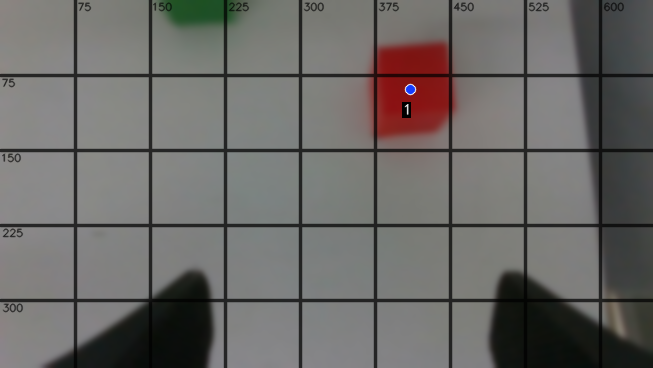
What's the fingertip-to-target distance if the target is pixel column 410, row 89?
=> 0.215 metres
